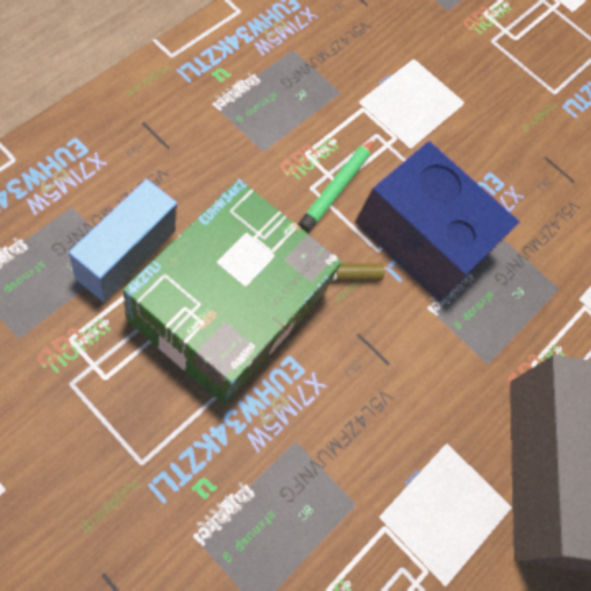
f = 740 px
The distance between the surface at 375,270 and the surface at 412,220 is 5.2 centimeters.
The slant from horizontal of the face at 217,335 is 0°.
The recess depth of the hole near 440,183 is 0.4 centimeters.
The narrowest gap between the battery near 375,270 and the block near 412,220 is 1.6 centimeters.
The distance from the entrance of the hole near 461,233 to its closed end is 0.5 centimeters.
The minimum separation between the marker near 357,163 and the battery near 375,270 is 3.1 centimeters.
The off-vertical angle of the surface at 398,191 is 90°.
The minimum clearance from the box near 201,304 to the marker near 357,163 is 2.9 centimeters.
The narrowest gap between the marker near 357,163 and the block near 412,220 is 2.4 centimeters.
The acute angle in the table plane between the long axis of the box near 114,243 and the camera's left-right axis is 53°.
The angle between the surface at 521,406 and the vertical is 0°.
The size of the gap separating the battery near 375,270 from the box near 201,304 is 0.4 centimeters.
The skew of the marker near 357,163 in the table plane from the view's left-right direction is 56°.
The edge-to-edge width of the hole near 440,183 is 3.5 centimeters.
